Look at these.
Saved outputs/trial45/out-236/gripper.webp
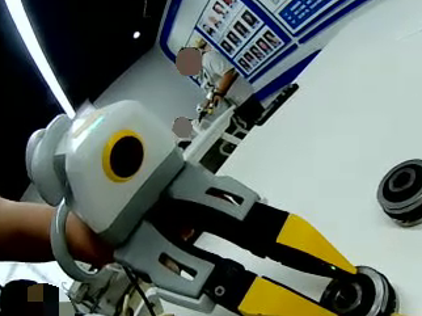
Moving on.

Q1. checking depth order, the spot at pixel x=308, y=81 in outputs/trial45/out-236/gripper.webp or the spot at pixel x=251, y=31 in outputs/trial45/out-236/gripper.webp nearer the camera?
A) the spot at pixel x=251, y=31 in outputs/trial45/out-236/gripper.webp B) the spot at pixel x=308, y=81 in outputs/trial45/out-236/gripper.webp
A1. B

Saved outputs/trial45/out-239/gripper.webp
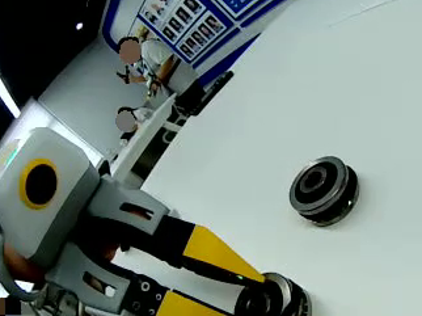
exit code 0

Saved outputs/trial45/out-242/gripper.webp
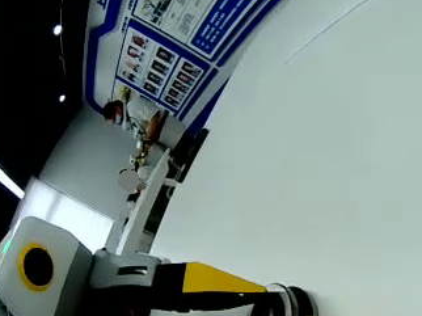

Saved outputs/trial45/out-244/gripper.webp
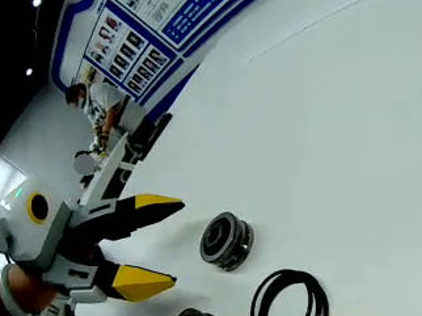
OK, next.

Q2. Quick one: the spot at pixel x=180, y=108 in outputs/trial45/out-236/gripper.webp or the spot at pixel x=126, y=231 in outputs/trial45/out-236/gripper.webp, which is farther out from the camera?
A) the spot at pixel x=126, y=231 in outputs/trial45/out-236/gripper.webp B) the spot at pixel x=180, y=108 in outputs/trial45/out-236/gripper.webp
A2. B

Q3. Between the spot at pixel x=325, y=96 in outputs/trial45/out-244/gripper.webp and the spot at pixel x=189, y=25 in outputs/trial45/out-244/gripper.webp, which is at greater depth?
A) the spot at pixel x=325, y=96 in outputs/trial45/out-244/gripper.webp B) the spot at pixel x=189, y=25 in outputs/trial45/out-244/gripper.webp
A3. B

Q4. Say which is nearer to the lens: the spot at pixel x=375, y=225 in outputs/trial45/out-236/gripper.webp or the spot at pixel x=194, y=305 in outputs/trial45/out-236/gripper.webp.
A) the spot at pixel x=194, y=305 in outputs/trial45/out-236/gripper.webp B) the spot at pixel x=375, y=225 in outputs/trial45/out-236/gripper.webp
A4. A

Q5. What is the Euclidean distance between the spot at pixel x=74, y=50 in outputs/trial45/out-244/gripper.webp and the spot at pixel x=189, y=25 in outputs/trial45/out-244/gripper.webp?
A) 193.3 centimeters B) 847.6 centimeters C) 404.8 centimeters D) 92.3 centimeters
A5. A

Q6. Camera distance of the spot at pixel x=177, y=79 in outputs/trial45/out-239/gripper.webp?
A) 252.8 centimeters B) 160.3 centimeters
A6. A

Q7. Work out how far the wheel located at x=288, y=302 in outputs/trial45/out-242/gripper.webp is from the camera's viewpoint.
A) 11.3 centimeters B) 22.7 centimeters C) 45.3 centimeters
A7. A

